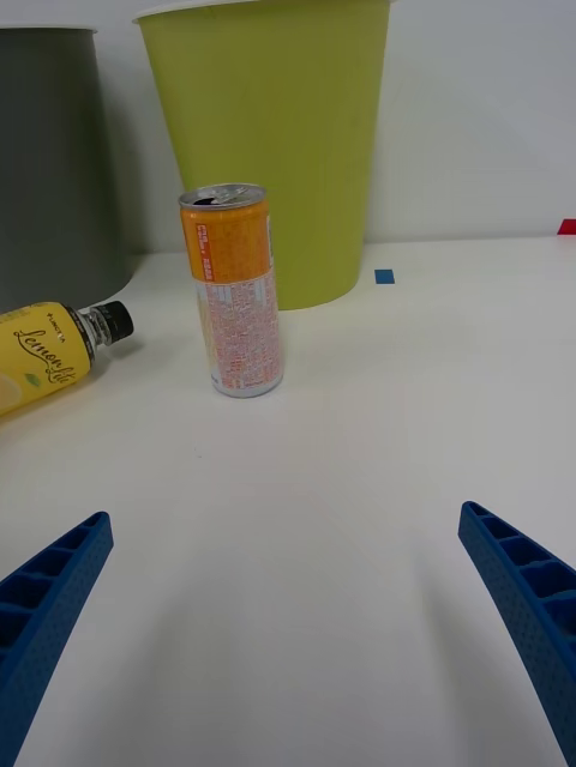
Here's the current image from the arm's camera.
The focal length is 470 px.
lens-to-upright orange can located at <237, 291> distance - 283 mm
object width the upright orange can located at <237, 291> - 49 mm
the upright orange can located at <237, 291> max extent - 138 mm
